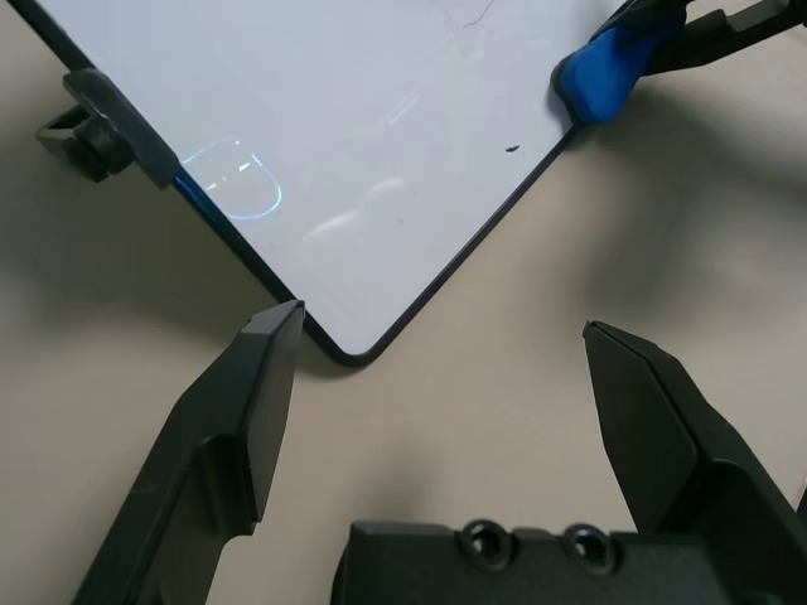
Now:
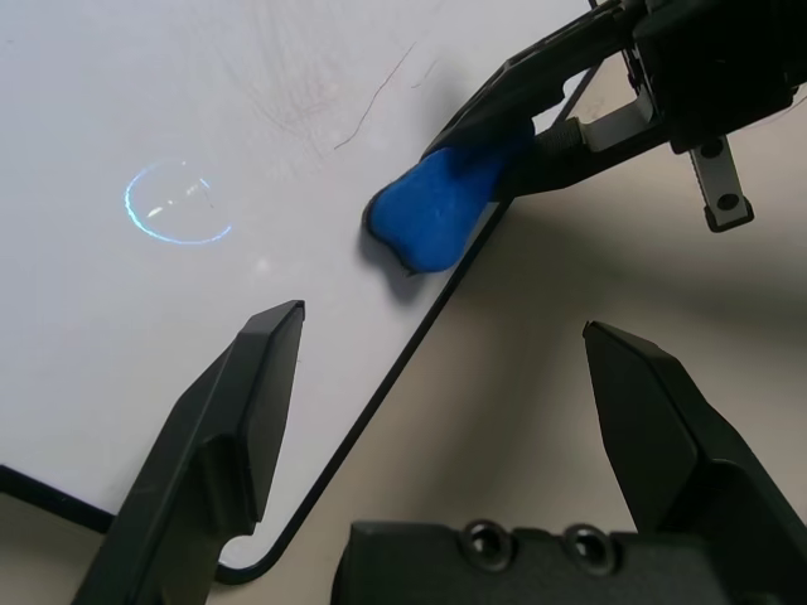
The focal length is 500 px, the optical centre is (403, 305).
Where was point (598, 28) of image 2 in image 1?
out of view
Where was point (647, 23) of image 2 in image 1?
out of view
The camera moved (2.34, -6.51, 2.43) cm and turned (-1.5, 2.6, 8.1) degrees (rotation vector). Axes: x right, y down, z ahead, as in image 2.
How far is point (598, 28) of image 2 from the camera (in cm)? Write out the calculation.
In image 1: out of view, so can't triangulate
Depth by eye: about 16.1 cm
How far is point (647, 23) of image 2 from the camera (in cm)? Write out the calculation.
In image 1: out of view, so can't triangulate
Depth by eye: about 14.3 cm
